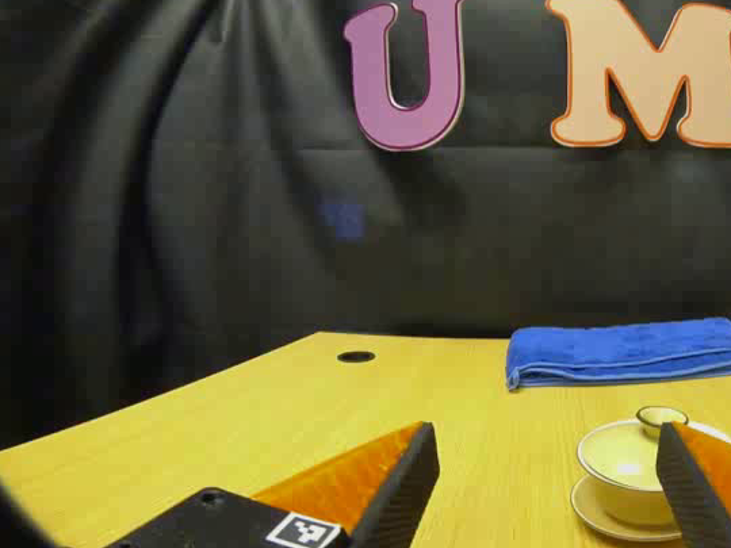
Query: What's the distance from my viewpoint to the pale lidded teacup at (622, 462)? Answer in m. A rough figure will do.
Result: About 0.16 m
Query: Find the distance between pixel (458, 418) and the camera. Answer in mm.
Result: About 375 mm
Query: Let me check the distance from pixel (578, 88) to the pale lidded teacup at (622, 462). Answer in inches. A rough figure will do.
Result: About 23 in
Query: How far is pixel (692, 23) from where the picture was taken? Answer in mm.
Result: About 431 mm
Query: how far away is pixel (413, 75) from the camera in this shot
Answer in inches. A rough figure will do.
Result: About 25 in
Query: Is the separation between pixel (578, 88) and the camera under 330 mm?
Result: No
